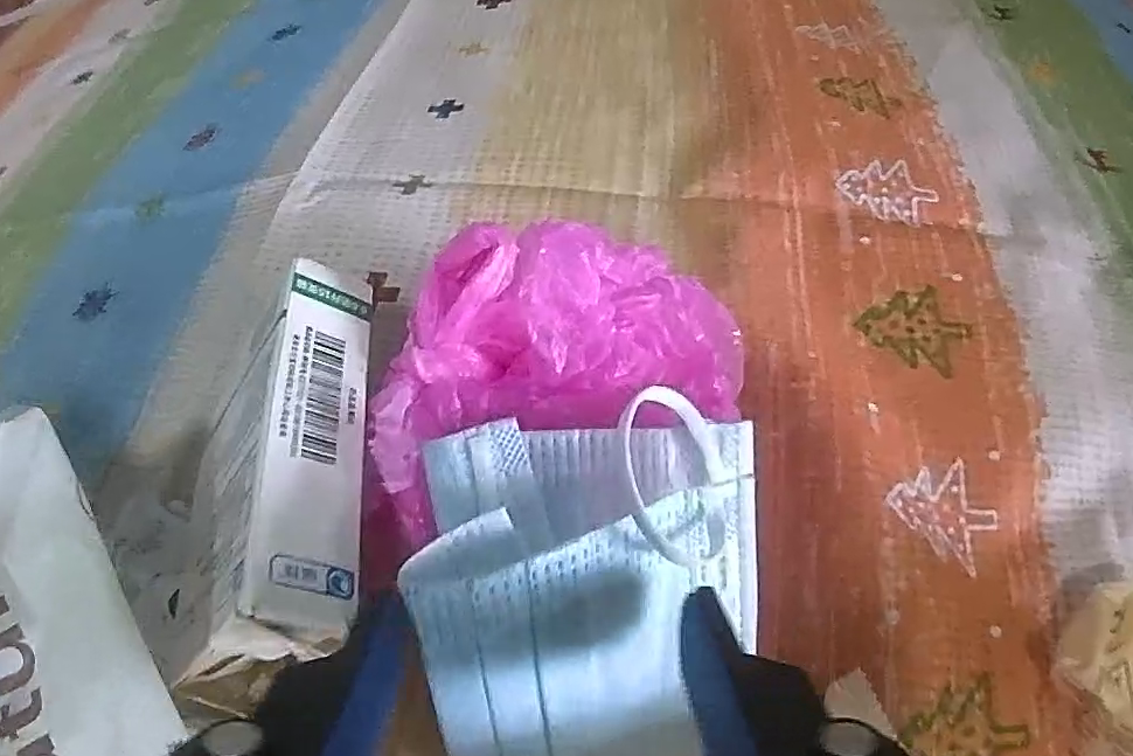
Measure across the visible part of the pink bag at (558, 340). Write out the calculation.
Real size ≈ 9.1 cm
Edges: (369, 417), (700, 283)
Size in pixels = √((700 − 369)² + (417 − 283)²) = 357 px
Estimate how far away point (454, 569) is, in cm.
12.0
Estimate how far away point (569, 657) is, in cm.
12.6
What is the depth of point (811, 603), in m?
0.179
